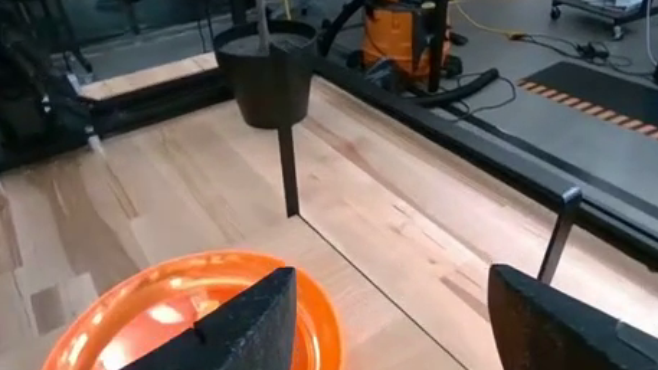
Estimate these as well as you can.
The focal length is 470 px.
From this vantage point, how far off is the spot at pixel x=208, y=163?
0.516 meters
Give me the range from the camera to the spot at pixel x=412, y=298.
0.347 meters
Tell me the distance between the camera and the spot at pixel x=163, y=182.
0.491 meters
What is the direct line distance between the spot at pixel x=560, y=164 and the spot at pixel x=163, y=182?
1.990 meters
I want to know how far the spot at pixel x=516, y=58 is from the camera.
3.077 meters
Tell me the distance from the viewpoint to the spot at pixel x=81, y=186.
0.494 meters
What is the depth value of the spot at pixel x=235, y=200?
0.459 meters
